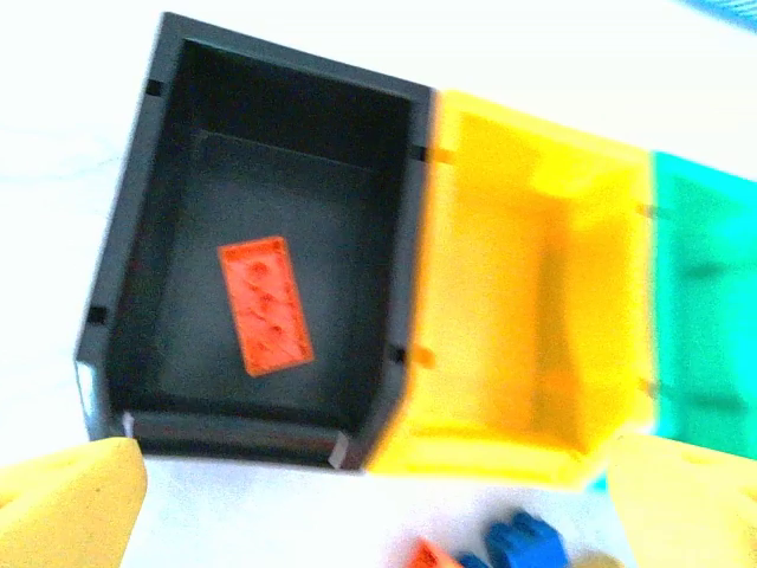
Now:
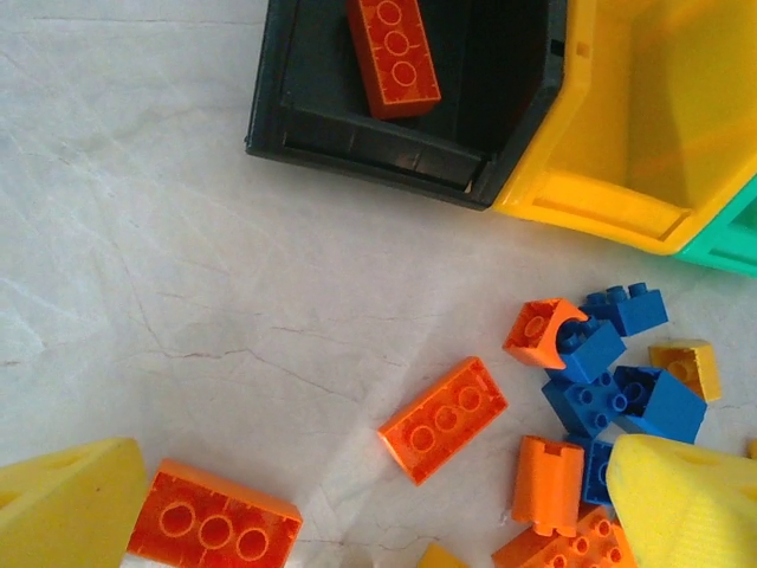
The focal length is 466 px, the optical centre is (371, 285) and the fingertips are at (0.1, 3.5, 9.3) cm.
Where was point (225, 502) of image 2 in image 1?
out of view
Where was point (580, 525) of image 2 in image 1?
out of view
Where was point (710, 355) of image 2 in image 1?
out of view
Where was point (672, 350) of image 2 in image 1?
out of view
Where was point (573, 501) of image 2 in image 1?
out of view
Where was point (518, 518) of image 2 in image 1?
out of view
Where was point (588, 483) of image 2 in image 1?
out of view
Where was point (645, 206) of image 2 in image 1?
[533, 453]
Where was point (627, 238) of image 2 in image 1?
[520, 483]
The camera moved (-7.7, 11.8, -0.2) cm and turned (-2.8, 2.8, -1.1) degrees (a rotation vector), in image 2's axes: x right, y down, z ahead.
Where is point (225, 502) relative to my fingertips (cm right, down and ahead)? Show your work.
In image 1: out of view, so can't triangulate
Depth by eye: about 19.1 cm
Right of the camera: about -6.1 cm
Down from the camera: about 9.0 cm
Offset = (right, down, depth) - fingertips = (-6.1, 9.0, 19.1) - (0.1, 3.5, 9.3) = (-6.2, 5.5, 9.8) cm
Between the fingers? no
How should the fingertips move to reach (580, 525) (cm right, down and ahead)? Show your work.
In image 1: out of view, so can't triangulate
Depth by eye: about 23.9 cm
Right of the camera: about 10.8 cm
Down from the camera: about 12.5 cm
Offset = (right, down, depth) - fingertips = (10.8, 12.5, 23.9) - (0.1, 3.5, 9.3) = (10.7, 9.0, 14.6) cm
Between the fingers? no
